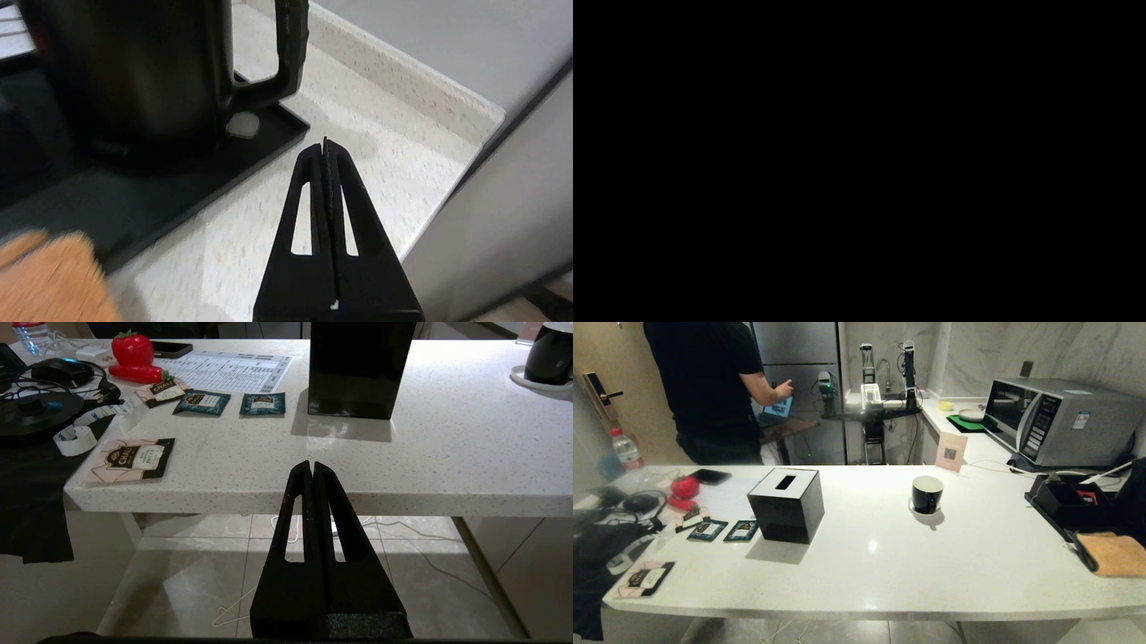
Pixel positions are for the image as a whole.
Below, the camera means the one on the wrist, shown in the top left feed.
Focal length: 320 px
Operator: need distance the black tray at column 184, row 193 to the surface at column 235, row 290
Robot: about 83 mm
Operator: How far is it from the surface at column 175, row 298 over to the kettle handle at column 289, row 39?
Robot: about 174 mm
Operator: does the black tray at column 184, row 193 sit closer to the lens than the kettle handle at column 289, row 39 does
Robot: no
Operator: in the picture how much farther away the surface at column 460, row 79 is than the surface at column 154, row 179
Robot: about 96 mm
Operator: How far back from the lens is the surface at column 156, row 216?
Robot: about 232 mm
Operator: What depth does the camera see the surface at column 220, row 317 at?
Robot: about 199 mm
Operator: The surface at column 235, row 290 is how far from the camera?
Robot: about 211 mm
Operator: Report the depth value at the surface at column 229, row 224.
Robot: about 242 mm
